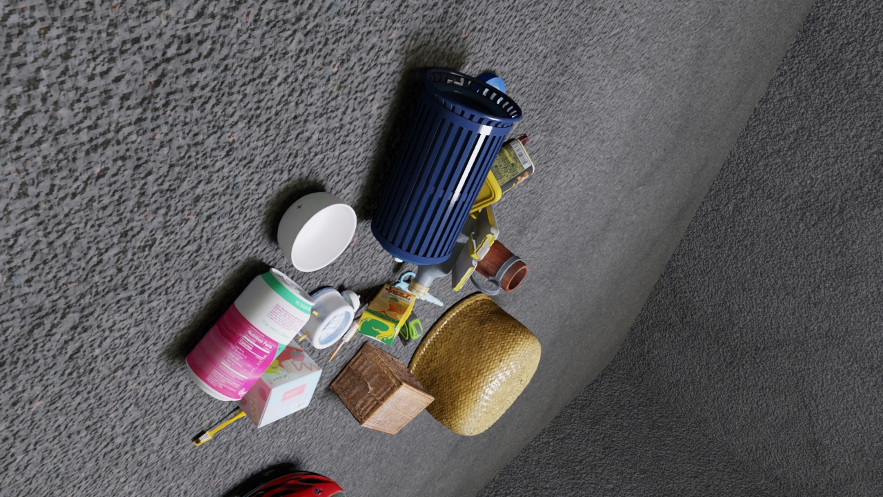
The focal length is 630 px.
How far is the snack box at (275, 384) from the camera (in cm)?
91.4
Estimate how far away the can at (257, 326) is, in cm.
82.0
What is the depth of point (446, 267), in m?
1.050
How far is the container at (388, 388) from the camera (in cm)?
122.7
